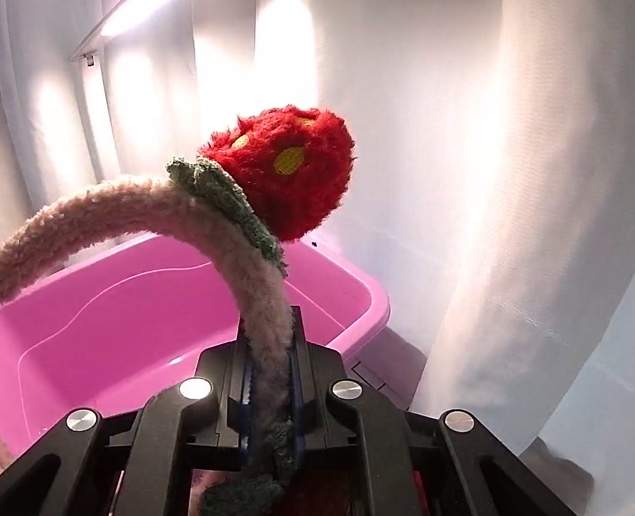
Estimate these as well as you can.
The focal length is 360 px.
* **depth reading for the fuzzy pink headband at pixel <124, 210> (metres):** 0.073
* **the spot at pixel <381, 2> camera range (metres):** 0.236
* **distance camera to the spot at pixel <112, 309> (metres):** 0.385
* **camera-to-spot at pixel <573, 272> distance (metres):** 0.156
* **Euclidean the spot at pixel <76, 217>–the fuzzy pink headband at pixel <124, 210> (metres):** 0.012
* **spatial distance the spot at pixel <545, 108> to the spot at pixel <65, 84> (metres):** 0.524
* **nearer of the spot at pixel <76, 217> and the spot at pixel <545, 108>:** spot at pixel <76, 217>
